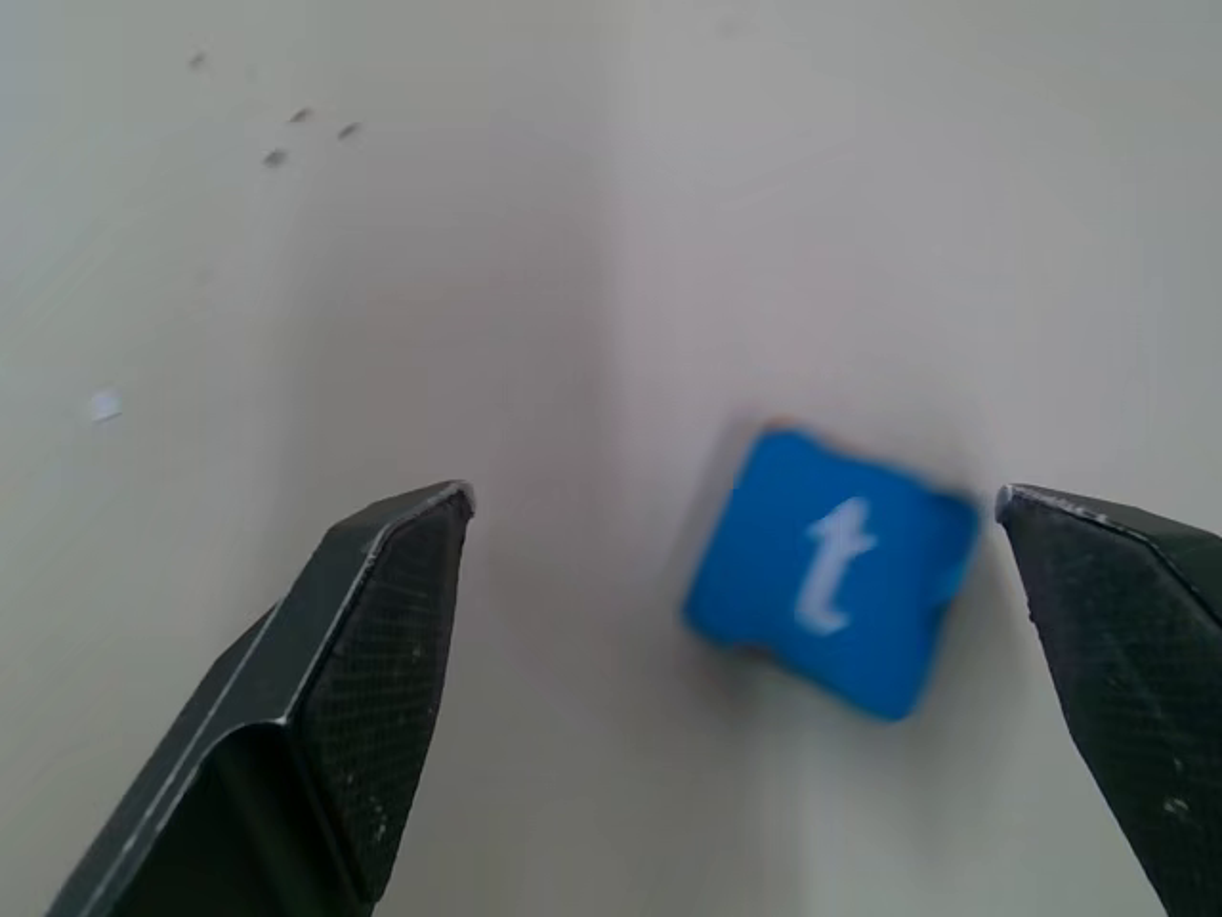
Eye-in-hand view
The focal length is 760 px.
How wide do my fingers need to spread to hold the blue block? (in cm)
3.4 cm.

